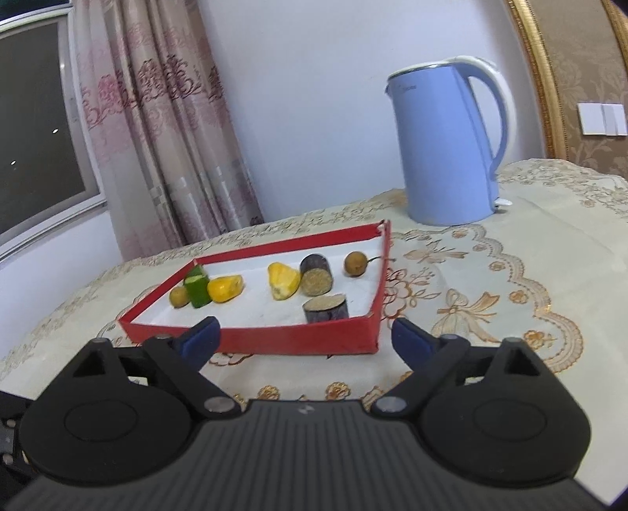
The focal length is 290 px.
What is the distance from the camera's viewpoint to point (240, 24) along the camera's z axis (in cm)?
105.6

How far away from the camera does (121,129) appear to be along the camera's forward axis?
0.838 meters

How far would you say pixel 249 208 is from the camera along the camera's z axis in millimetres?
1374

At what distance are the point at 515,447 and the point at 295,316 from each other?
10.14 inches

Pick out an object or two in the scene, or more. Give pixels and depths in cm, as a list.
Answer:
- tray (275, 338): 22.3 cm

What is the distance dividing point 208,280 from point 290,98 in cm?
102.6

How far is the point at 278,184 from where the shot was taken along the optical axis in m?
1.358

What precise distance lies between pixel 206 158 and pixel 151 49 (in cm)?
54.7

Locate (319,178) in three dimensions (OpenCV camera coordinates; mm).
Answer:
(64, -302, 1237)

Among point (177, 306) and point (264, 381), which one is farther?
point (177, 306)

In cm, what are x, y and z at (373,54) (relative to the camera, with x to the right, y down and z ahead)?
(25.4, -70.8, 88.1)

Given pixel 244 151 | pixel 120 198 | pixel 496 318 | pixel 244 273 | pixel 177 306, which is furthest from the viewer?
pixel 244 151

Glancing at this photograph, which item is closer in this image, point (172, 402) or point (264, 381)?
point (172, 402)

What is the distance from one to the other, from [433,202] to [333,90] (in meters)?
0.855

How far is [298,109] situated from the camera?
1139 mm

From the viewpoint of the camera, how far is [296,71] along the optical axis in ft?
3.483

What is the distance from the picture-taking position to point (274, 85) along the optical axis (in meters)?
1.142

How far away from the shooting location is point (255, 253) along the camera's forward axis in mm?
428
